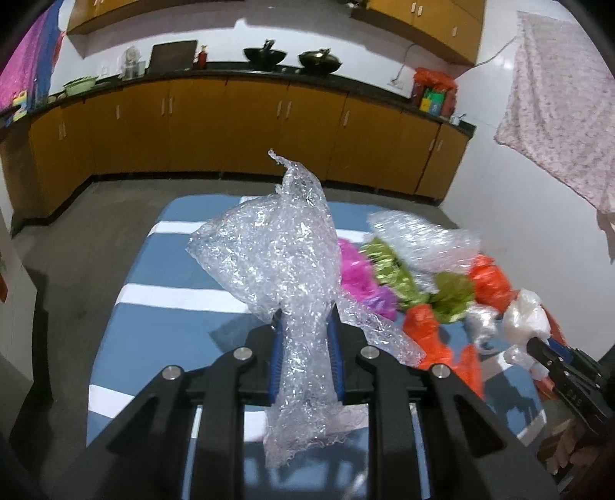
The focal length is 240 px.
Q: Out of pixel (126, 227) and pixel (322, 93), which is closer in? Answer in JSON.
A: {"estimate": "pixel (126, 227)"}
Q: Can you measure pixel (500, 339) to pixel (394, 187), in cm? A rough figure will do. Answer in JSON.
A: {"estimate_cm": 170}
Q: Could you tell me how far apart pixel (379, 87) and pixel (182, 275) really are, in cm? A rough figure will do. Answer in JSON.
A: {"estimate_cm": 218}
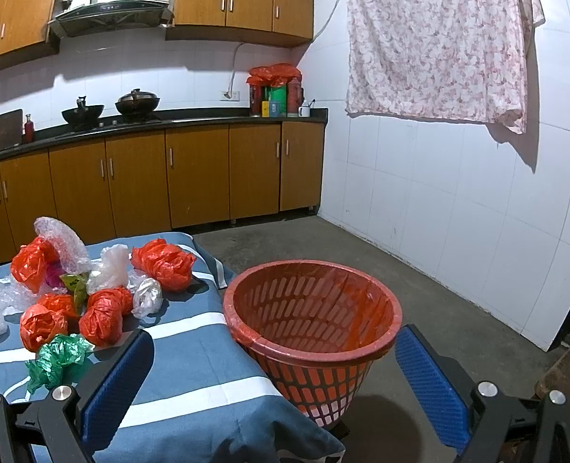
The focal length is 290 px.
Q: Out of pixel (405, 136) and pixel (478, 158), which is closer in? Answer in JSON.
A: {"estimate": "pixel (478, 158)"}
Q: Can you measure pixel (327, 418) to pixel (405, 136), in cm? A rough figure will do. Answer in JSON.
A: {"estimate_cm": 149}
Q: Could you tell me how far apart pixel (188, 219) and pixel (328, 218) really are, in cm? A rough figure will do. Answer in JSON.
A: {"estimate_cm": 106}
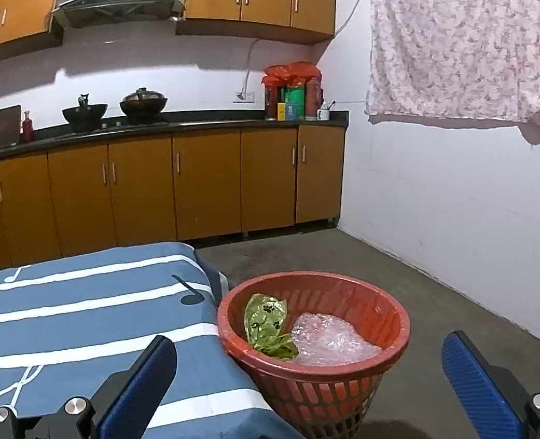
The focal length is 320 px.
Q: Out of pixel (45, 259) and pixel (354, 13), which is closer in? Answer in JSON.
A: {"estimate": "pixel (45, 259)"}
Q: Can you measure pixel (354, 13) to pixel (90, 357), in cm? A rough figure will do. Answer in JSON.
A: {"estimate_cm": 235}
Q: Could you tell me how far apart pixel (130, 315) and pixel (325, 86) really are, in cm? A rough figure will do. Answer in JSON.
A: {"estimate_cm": 228}
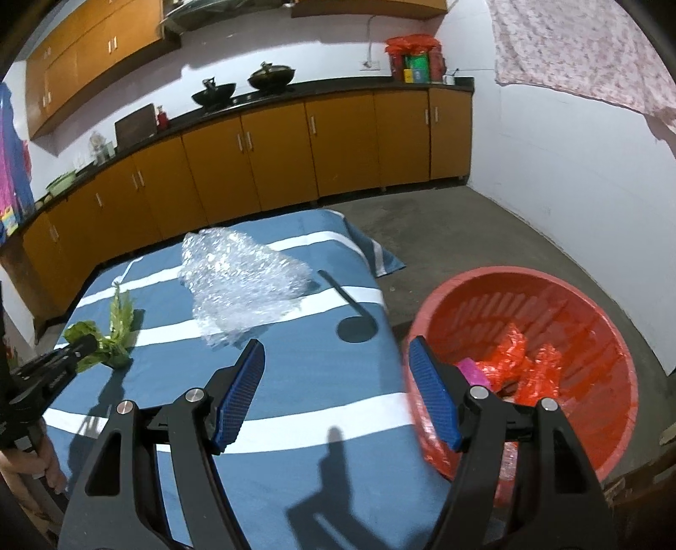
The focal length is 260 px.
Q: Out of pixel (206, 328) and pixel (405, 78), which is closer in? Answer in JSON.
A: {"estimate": "pixel (206, 328)"}
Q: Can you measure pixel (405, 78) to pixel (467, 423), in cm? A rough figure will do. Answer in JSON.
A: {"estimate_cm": 214}
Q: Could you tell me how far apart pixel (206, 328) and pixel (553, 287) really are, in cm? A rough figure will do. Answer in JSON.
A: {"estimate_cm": 42}
